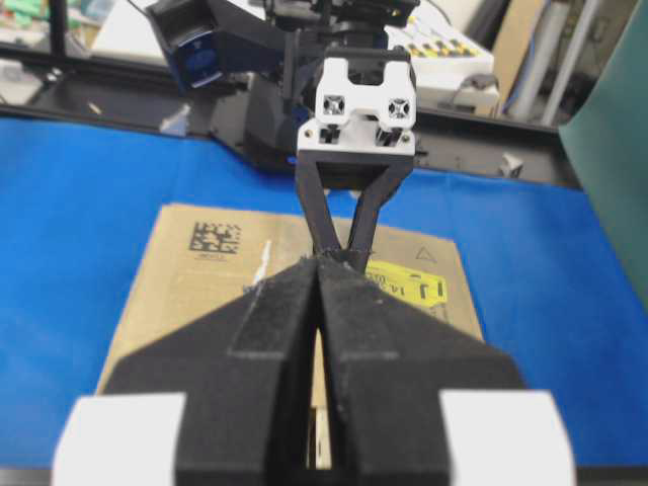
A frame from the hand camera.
the spot at pixel (x=636, y=140) depth value - 27.1 inches
the spot at pixel (x=95, y=354) camera depth - 18.5 inches
the spot at pixel (x=193, y=156) z distance from camera - 27.7 inches
farther of the spot at pixel (x=513, y=137) and the spot at pixel (x=616, y=138) - the spot at pixel (x=513, y=137)
viewer distance to the spot at pixel (x=234, y=186) - 26.3 inches
